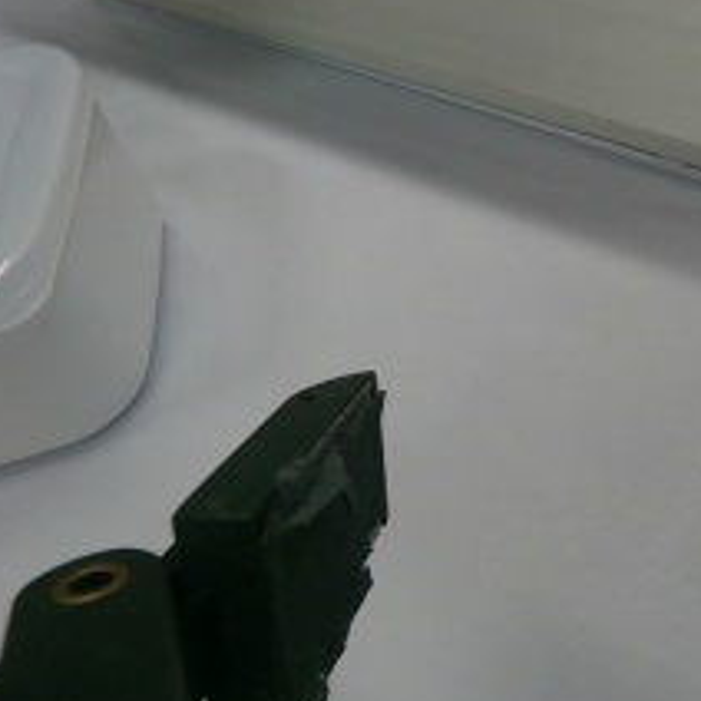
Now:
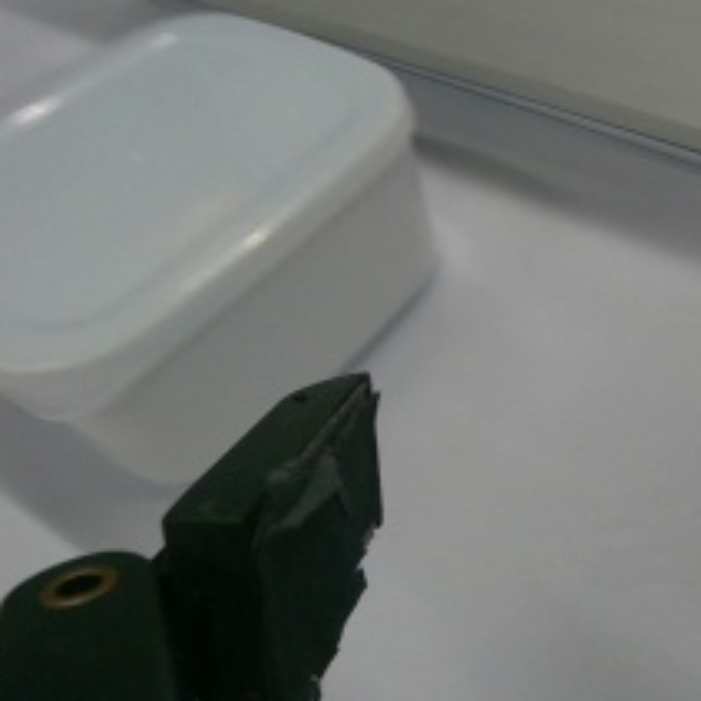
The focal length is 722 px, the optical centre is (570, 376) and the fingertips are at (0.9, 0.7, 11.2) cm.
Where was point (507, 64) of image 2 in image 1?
[451, 65]
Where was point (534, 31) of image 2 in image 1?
[478, 31]
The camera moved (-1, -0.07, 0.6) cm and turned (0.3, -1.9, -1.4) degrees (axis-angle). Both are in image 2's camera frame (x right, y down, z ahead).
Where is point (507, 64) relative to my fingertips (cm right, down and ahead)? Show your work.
Match in image 1: (451, 65)
Lens distortion: small
Corrected for the turn = (451, 65) rotated by (-0.3, 1.9, 1.4) degrees = (483, 68)
Shift in x = 483 - 507 = -24 px
Pixels from centre = 483 - 570 = -87 px
Depth = (focal length * move right - pixels from centre * move ahead) / shift = (722 * (-1) - (-87) * 0.6) / (-24) = (-722 - (-52.2)) / (-24) = -669.8 / (-24) = 27.9 cm
Right of the camera = (x - centre x) * depth / focal length = (507 - 570) * 27.9 / 722 = -2.4 cm
Down from the camera = (y - centre y) * depth / focal length = (64 - 376) * 27.9 / 722 = -12.1 cm
Offset = (right, down, depth) - fingertips = (-2.4, -12.1, 27.9) - (0.9, 0.7, 11.2) = (-3.3, -12.8, 16.7) cm
Between the fingers? no
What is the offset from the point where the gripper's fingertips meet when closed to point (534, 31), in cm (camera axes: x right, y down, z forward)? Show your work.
Match in image 1: (478, 31)
Lens distortion: small
Corrected for the turn = (478, 31) rotated by (-0.3, 1.9, 1.4) degrees = (511, 35)
Shift in x = 511 - 534 = -23 px
Pixels from centre = 511 - 570 = -59 px
Depth = (focal length * move right - pixels from centre * move ahead) / shift = (722 * (-1) - (-59) * 0.6) / (-23) = (-722 - (-35.4)) / (-23) = -686.6 / (-23) = 29.9 cm
Right of the camera = (x - centre x) * depth / focal length = (534 - 570) * 29.9 / 722 = -1.5 cm
Down from the camera = (y - centre y) * depth / focal length = (31 - 376) * 29.9 / 722 = -14.3 cm
Offset = (right, down, depth) - fingertips = (-1.5, -14.3, 29.9) - (0.9, 0.7, 11.2) = (-2.4, -15.0, 18.7) cm
Between the fingers? no
